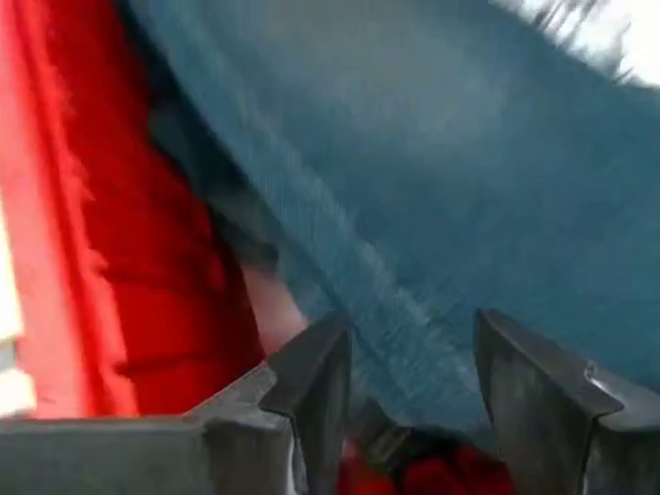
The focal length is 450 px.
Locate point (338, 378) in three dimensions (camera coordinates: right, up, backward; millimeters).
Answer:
(2, -25, -86)

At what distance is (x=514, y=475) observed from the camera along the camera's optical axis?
0.264ft

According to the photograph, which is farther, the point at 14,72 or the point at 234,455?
the point at 14,72

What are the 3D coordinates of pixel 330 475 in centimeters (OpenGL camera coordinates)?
(0.0, -4.2, -8.2)

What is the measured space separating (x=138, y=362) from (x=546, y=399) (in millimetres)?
131

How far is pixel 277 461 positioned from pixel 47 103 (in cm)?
16.0

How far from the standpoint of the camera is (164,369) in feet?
0.550

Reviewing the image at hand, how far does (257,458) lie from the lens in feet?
0.152

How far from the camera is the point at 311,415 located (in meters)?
0.067

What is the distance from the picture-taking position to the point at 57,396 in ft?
0.439

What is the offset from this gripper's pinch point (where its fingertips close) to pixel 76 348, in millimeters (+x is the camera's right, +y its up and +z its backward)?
(-94, -10, -28)

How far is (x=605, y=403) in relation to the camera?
5.8 centimetres

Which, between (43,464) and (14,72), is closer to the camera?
(43,464)

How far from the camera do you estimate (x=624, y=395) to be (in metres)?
0.060

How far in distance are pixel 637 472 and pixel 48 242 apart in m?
0.157

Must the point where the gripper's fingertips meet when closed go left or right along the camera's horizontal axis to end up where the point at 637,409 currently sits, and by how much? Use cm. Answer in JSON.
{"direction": "right", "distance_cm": 2.1}

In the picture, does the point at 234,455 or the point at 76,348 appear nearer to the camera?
the point at 234,455

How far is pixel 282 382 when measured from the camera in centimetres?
6.9

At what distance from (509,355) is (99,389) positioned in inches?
4.61

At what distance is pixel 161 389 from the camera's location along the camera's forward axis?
0.160 meters

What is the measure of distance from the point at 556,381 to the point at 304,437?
0.039 metres

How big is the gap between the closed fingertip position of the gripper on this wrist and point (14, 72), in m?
0.158

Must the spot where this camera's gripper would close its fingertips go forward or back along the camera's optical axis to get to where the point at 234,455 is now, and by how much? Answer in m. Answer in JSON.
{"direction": "back", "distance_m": 0.067}

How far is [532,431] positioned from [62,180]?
0.157 m

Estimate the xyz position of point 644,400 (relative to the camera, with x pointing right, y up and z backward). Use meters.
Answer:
(0.044, -0.022, -0.058)
